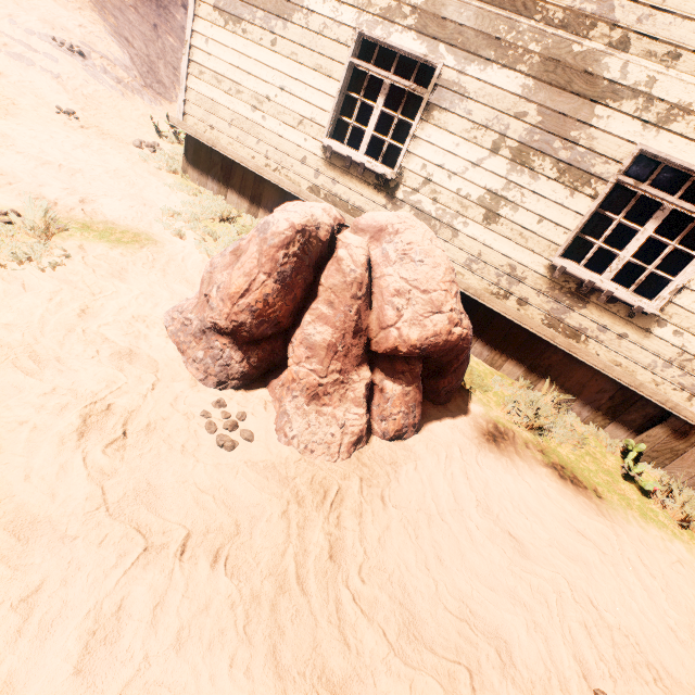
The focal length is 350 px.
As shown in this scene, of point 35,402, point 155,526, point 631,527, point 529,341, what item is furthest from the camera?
point 529,341

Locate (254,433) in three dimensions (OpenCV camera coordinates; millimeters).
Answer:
(-804, 747, 3008)

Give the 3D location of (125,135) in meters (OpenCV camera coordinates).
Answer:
(-5.33, -5.10, 8.34)

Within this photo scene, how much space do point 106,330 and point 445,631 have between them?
372 cm

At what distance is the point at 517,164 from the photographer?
15.2 feet

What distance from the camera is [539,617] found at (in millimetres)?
2676

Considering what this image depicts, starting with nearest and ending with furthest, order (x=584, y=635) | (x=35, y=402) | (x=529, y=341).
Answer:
(x=35, y=402), (x=584, y=635), (x=529, y=341)

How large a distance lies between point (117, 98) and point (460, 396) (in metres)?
12.2

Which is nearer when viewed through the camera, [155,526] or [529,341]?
[155,526]

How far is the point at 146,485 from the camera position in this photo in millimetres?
2363

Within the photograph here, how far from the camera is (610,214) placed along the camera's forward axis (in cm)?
441

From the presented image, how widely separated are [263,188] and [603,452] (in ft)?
23.7

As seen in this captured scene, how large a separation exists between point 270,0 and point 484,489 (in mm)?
7503

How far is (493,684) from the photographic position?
7.22 feet

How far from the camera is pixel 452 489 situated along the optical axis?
3.37 meters

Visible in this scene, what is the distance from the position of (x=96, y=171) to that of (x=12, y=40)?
19.8ft

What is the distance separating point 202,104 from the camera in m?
6.57

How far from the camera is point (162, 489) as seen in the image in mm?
2387

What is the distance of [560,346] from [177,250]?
5.70 m

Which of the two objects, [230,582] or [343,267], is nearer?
[230,582]

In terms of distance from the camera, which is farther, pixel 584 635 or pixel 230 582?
pixel 584 635

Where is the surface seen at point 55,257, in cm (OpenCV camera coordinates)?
(-323, -99, 385)

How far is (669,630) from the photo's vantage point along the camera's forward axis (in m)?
3.03
